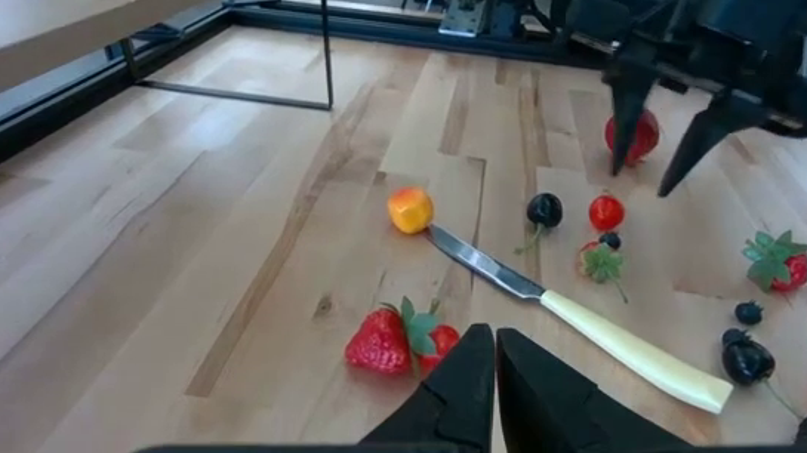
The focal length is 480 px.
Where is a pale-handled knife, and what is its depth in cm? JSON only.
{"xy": [689, 384], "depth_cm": 24.2}
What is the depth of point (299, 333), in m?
0.26
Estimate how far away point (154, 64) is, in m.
0.51
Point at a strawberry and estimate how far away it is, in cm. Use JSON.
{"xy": [781, 267], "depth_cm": 31.2}
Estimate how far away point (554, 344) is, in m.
0.27
